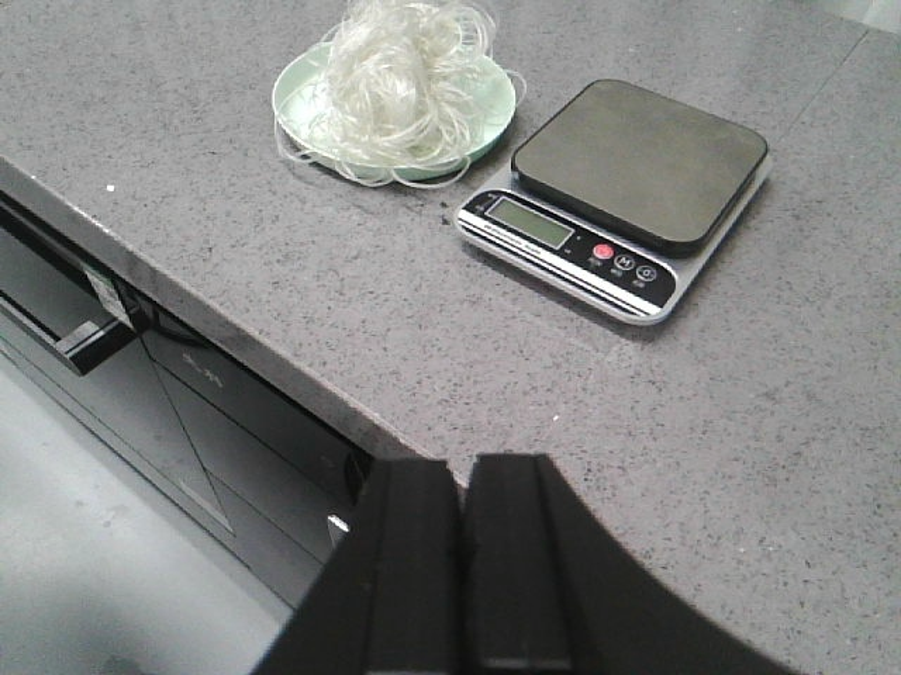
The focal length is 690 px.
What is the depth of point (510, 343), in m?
0.403
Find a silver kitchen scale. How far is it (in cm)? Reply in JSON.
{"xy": [624, 193], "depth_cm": 44.0}
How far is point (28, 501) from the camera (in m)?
1.268
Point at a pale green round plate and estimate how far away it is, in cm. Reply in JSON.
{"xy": [296, 108], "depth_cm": 53.3}
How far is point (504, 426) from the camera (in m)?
0.367
